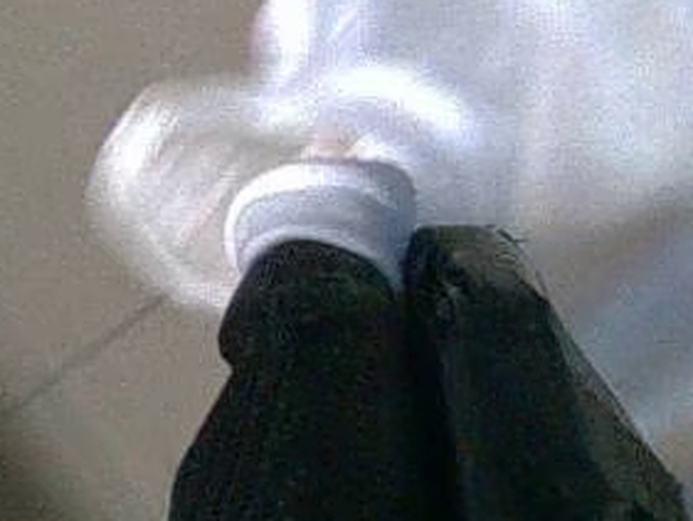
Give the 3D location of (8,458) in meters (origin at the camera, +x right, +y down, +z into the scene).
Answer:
(-0.314, 0.183, 0.940)

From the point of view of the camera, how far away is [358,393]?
6.8 centimetres

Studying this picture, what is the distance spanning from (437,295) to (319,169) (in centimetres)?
2.4

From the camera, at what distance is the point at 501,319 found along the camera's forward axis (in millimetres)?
74

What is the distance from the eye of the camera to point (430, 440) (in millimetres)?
68

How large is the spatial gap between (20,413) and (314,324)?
914 mm

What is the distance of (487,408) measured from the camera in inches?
2.61

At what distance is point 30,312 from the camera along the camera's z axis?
0.900 meters

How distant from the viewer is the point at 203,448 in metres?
0.068

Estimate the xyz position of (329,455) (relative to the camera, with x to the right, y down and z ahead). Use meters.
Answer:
(-0.001, 0.012, 0.063)

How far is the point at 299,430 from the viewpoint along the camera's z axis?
64 millimetres

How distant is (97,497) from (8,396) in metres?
0.123

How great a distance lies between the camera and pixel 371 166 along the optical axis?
0.325 feet
